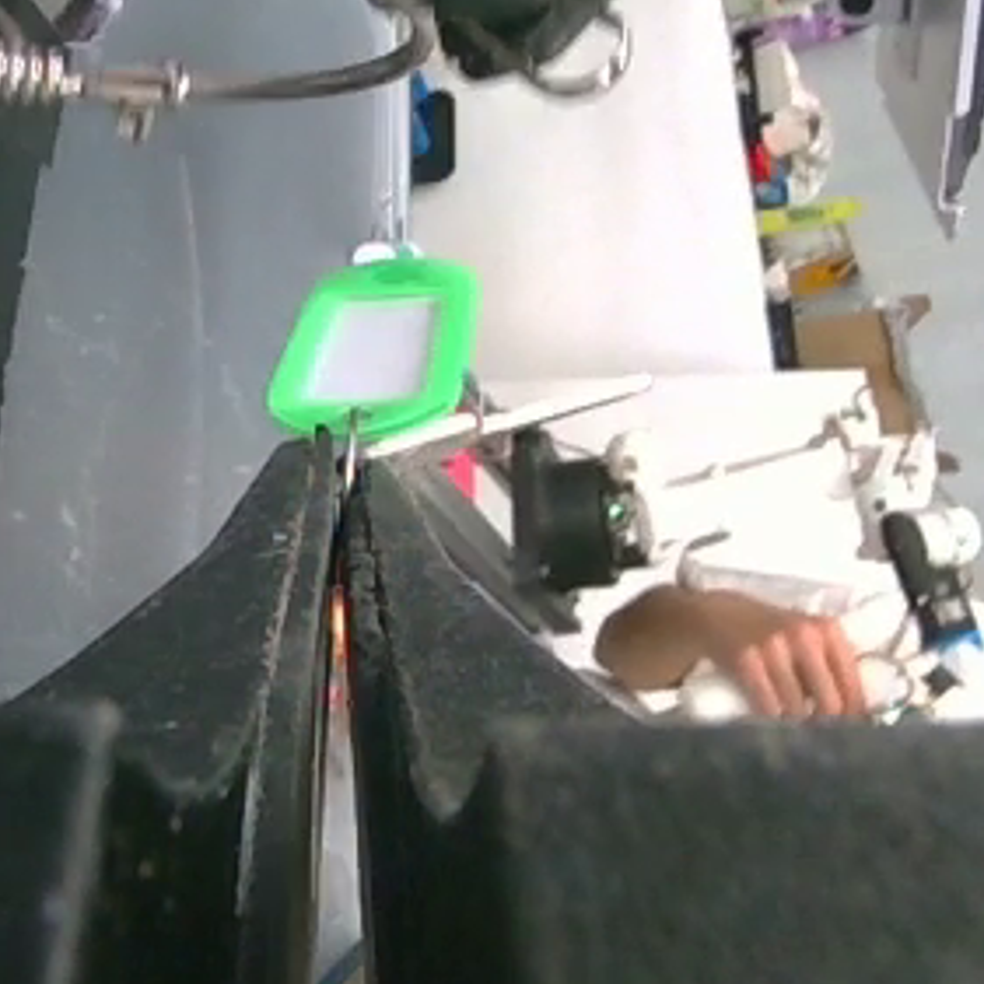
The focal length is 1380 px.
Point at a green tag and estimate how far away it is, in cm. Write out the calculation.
Pixel: (383, 337)
Endpoints: (291, 339), (469, 356)
Size in the image = √((469 - 291)² + (356 - 339)²) = 179 px
Real size ≈ 2.0 cm
Distance = focal length · real size / size in the image = 1380 · 2.0 / 179 = 15.4 cm
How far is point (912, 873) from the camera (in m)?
0.03
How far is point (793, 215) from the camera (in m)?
2.42
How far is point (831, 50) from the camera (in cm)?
256.6
